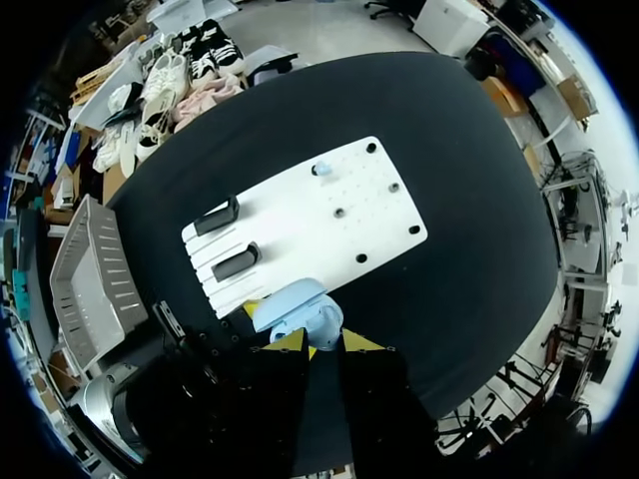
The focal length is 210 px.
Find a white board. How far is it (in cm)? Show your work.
Position in the image: (287, 217)
Endpoints: (274, 176), (330, 290)
Apparent size = sqrt((330 - 274)^2 + (290 - 176)^2) = 127 px
Physical size: about 15.7 cm
Distance from the camera = focal length * physical size / apparent size = 210 * 15.7 / 127 = 26.0 cm
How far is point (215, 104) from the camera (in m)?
0.40
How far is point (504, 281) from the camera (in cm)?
27.7
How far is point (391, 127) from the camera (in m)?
0.26
